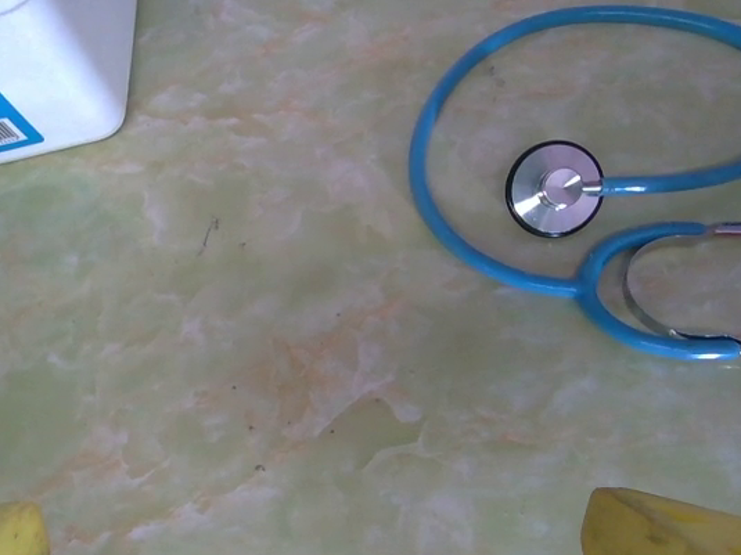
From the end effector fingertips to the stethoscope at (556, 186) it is 0.218 m.
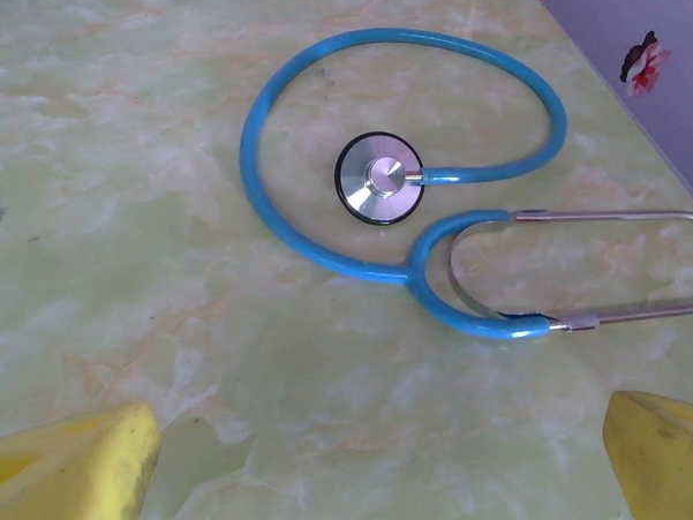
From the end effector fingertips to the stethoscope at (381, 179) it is 0.137 m.
